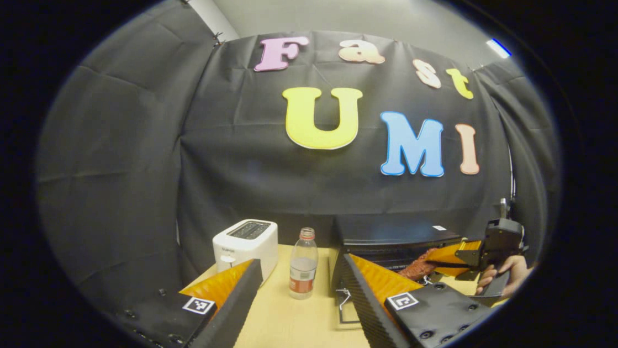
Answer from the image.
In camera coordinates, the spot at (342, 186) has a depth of 72.5 cm.
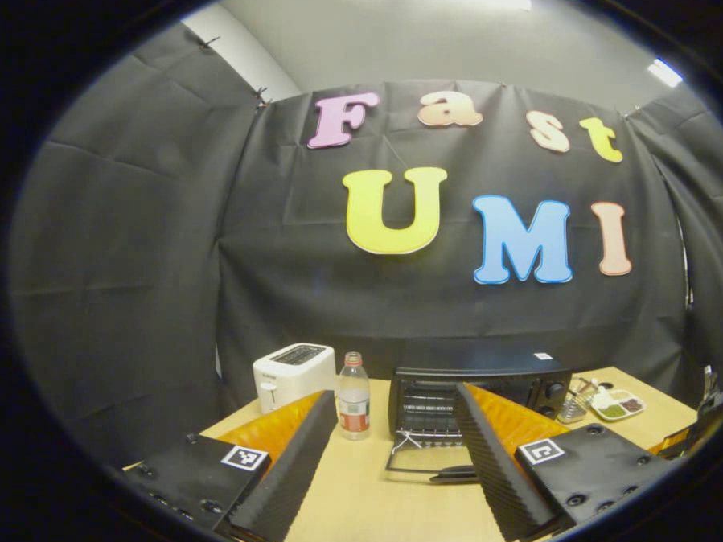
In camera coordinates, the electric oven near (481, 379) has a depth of 38.2 cm.
